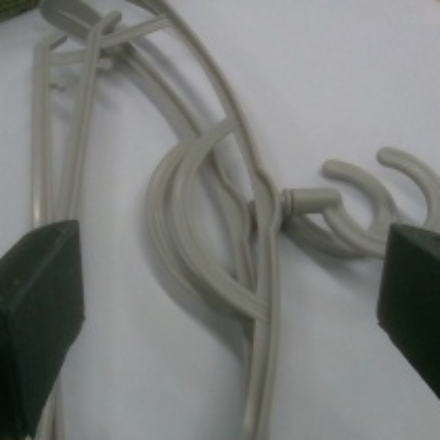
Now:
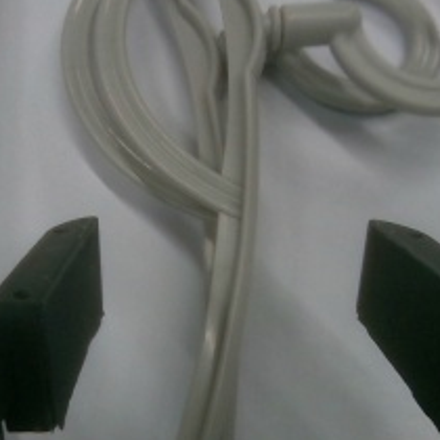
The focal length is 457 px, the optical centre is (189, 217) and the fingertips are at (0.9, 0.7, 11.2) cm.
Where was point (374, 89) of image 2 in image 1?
[351, 242]
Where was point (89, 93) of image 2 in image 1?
[161, 227]
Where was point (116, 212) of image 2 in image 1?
[181, 321]
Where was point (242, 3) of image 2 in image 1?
[265, 184]
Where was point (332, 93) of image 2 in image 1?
[325, 243]
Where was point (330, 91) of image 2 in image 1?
[324, 241]
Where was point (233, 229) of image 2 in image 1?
[265, 331]
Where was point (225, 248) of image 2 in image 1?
[259, 345]
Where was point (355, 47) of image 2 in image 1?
[338, 216]
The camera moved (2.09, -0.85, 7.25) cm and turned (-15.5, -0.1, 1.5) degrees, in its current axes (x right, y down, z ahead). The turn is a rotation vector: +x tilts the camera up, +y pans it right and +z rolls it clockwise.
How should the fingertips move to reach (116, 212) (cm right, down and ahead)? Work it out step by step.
Match in image 1: (181, 321)
Lens distortion: small
Corrected for the turn = (181, 321) rotated by (15.5, 0.1, -1.5) degrees = (183, 196)
Parallax in x = 183 - 116 = 67 px
Pixels from centre = 183 - 189 = -6 px
Depth = (focal length * move right - pixels from centre * move ahead) / parallax = (457 * 2.09 - (-6) * 7.25) / 67 = (955.13 - (-43.5)) / 67 = 998.63 / 67 = 14.9 cm
Right of the camera = (x - centre x) * depth / focal length = (116 - 189) * 14.9 / 457 = -2.4 cm
Down from the camera = (y - centre y) * depth / focal length = (212 - 217) * 14.9 / 457 = -0.2 cm
Offset = (right, down, depth) - fingertips = (-2.4, -0.2, 14.9) - (0.9, 0.7, 11.2) = (-3.3, -0.9, 3.7) cm
If I closed now, would that point be between the fingertips? no
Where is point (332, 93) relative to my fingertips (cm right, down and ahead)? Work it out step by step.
Match in image 1: (325, 243)
Lens distortion: small, but the point shifts too little to triangulate reliably
Depth ~ 15.6 cm
Right of the camera = (x - centre x) * depth / focal length = (332 - 189) * 15.6 / 457 = 4.9 cm
Down from the camera = (y - centre y) * depth / focal length = (93 - 217) * 15.6 / 457 = -4.2 cm
Offset = (right, down, depth) - fingertips = (4.9, -4.2, 15.6) - (0.9, 0.7, 11.2) = (4.0, -4.9, 4.4) cm
If I closed now, would that point be between the fingertips? no
